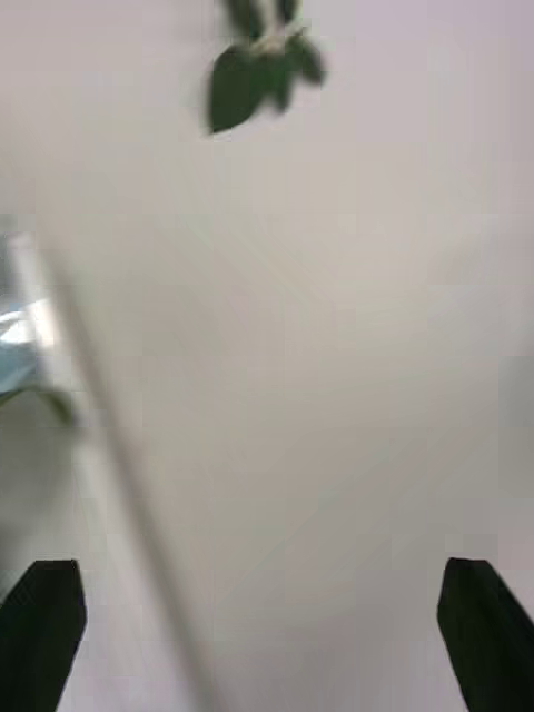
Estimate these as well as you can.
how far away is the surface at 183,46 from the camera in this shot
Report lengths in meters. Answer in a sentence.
The surface at 183,46 has a depth from the camera of 0.343 meters.

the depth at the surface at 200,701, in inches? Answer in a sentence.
The distance from the camera to the surface at 200,701 is 9.6 inches.

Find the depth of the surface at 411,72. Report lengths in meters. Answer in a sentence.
The z-distance from the camera to the surface at 411,72 is 0.403 meters.

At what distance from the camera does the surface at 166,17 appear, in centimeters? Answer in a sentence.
The surface at 166,17 sits 34.5 centimeters from the camera.

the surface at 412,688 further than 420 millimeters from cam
no

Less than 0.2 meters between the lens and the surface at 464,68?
no

